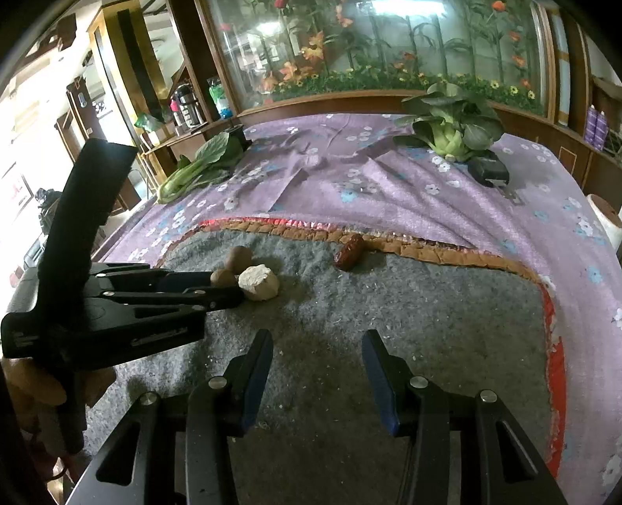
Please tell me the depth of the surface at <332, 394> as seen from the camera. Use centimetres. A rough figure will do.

around 12 cm

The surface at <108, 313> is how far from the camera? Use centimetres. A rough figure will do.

around 8 cm

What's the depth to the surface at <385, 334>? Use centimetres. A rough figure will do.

around 14 cm

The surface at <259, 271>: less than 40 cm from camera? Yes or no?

yes

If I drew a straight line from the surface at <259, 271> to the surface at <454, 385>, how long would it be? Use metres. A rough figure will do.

around 0.16 m

